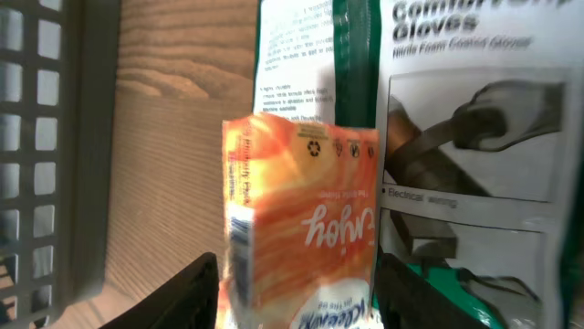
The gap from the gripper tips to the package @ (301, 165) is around 0.04 m.
